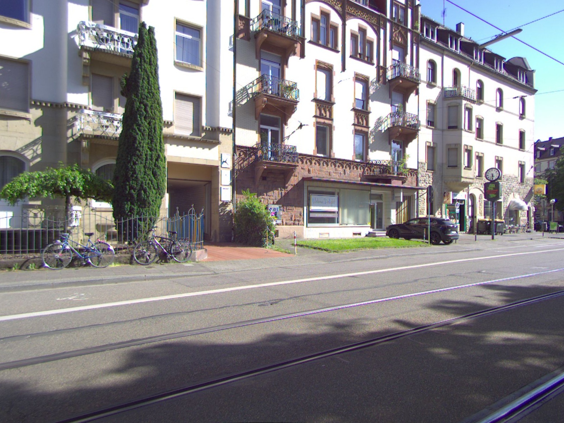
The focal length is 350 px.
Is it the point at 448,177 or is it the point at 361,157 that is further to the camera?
the point at 448,177

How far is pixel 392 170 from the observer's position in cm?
2700

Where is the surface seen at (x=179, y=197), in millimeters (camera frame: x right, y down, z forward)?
(-7322, -964, 24457)

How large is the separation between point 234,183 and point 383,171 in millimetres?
12439

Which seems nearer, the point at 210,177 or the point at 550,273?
the point at 550,273

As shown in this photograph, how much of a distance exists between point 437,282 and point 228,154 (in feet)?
42.5

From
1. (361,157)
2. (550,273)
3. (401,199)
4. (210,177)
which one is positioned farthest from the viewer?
(401,199)

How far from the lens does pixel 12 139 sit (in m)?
13.3

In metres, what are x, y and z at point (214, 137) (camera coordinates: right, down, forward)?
(-3.57, -3.74, 18.11)

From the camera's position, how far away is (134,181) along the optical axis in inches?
417

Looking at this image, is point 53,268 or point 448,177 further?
point 448,177

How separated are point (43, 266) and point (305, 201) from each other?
15.2m

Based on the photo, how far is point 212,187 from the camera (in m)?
18.4

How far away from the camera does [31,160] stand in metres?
13.6

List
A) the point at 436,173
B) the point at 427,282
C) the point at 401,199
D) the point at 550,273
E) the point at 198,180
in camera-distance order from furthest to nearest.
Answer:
the point at 436,173, the point at 401,199, the point at 198,180, the point at 550,273, the point at 427,282

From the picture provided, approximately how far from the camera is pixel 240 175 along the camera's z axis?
19102mm

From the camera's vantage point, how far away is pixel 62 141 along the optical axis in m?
14.0

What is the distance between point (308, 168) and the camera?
21.8 meters

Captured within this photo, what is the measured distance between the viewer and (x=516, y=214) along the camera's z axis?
38.5 meters

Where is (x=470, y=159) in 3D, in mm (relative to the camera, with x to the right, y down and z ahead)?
(16269, -4355, 30928)

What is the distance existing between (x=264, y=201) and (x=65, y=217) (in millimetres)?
9016

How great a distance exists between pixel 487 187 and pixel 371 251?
16.8 metres

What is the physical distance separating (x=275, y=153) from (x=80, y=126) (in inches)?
400
